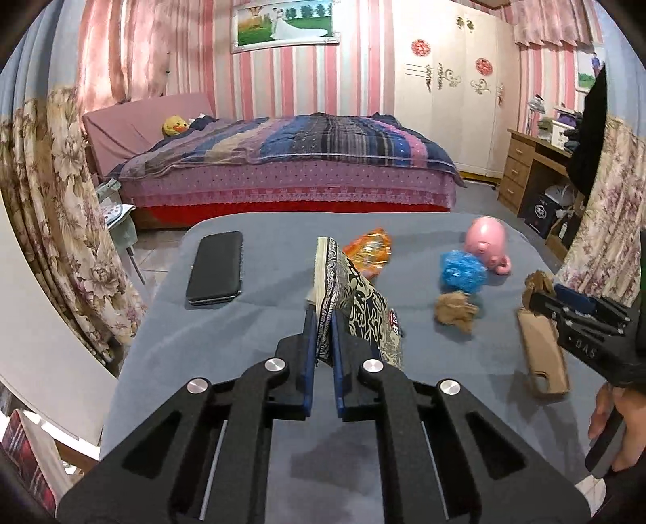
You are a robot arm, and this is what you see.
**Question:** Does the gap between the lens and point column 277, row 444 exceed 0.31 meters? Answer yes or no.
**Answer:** No

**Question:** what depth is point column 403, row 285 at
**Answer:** Maybe 0.335 meters.

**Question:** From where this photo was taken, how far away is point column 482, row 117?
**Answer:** I'd estimate 1.981 meters.

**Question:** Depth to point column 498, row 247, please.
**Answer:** About 0.327 meters.

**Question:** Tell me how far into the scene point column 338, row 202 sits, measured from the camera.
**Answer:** Point column 338, row 202 sits about 1.250 meters away.

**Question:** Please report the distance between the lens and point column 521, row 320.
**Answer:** About 0.261 meters from the camera.

